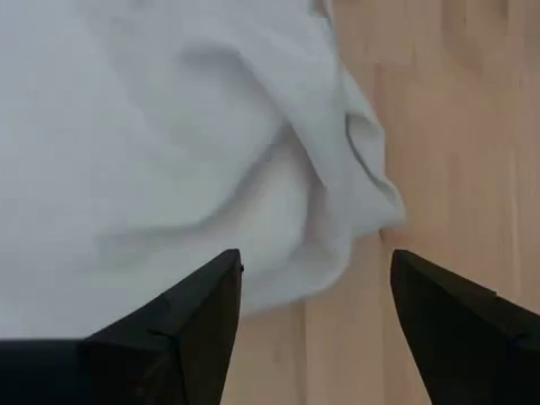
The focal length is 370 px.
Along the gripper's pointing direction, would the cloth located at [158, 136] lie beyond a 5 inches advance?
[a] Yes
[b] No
b
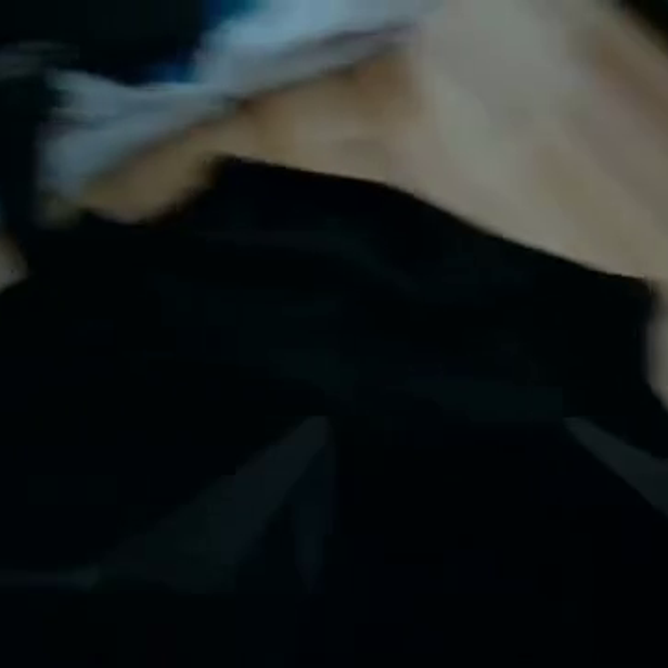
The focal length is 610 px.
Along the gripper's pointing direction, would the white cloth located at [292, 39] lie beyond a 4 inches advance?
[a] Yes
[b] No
a
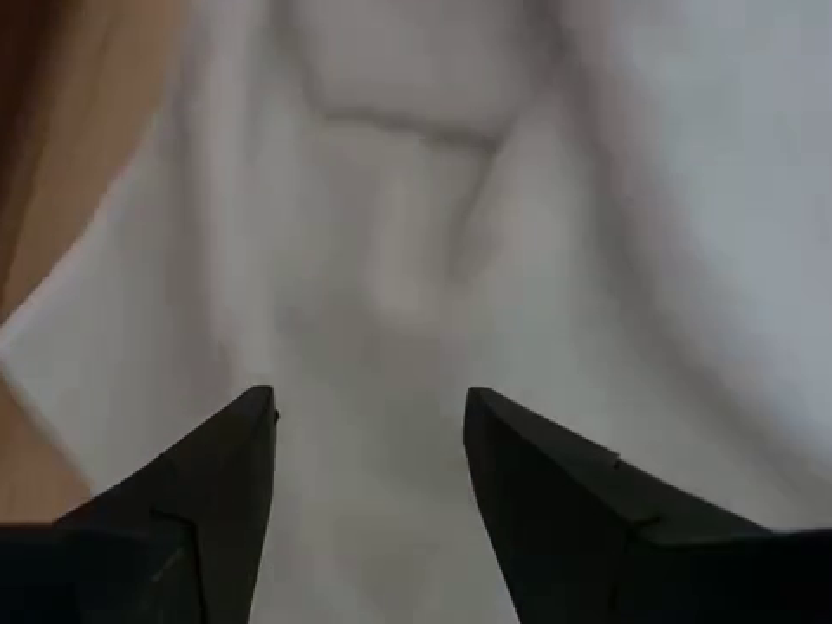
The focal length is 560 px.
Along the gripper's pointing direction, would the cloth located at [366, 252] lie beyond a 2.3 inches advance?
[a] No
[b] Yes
b
